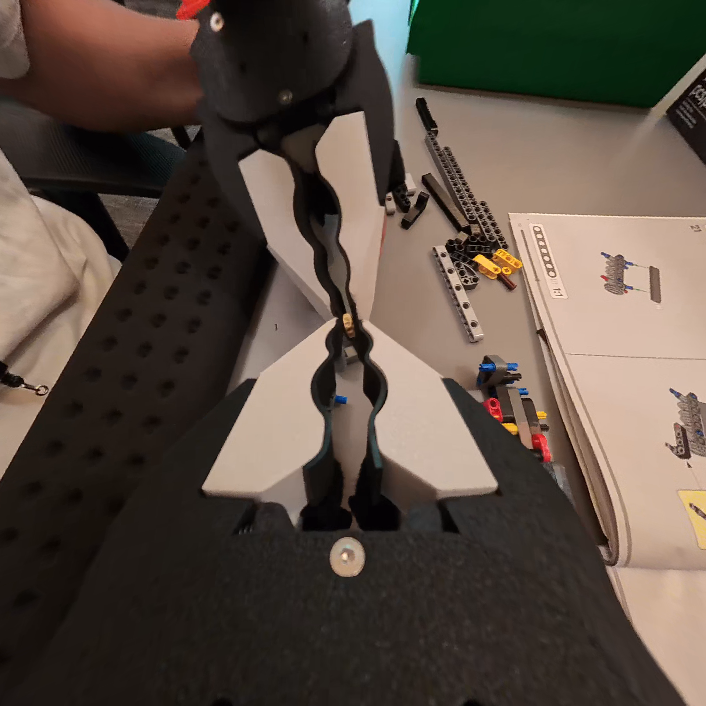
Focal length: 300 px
How far is the surface at x=44, y=127 from me, looking through this camera? A rough figure will do.
Close to 322 mm.
Between the surface at x=582, y=150 and the surface at x=412, y=446, how far is it? A rough figure will do.
roughly 390 mm
What distance separates the surface at x=282, y=123 from the camera? A rough figure will do.
About 142 mm from the camera.
checking depth order, the surface at x=645, y=185 or the surface at x=237, y=177 nearer the camera?
The surface at x=237, y=177 is nearer the lens.
Checking: how far is the surface at x=582, y=150 from my camera right now? A rough figure will do.
The depth is 301 mm.
What's the depth of the surface at x=412, y=446 in this frame? A rough figure will do.
About 73 mm from the camera.
